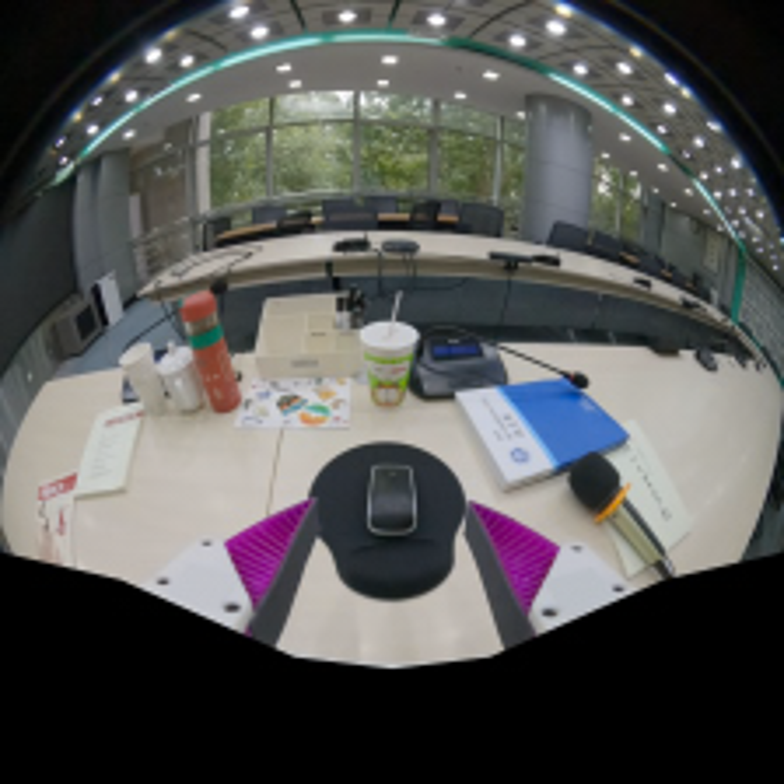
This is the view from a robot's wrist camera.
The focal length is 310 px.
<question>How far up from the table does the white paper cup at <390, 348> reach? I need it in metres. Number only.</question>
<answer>0.137</answer>
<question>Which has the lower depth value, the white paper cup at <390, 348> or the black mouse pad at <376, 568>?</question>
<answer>black mouse pad</answer>
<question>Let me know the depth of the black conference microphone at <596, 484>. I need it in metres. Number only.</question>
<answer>0.332</answer>
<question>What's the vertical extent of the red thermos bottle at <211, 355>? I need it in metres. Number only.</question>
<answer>0.217</answer>
